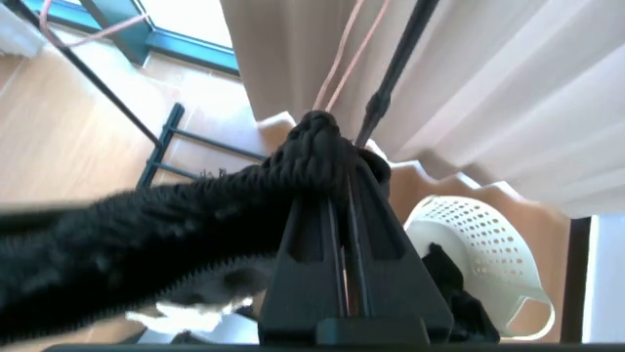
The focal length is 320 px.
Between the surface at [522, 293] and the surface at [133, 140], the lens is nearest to the surface at [522, 293].
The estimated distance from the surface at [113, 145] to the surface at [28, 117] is 0.4 meters.
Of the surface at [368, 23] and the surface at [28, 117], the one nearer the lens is the surface at [368, 23].
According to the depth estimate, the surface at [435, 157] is 1.2 meters from the camera.
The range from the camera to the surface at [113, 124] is 1.4 meters.
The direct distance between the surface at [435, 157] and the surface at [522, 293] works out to 0.5 meters.
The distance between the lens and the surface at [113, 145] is 1.4 meters.
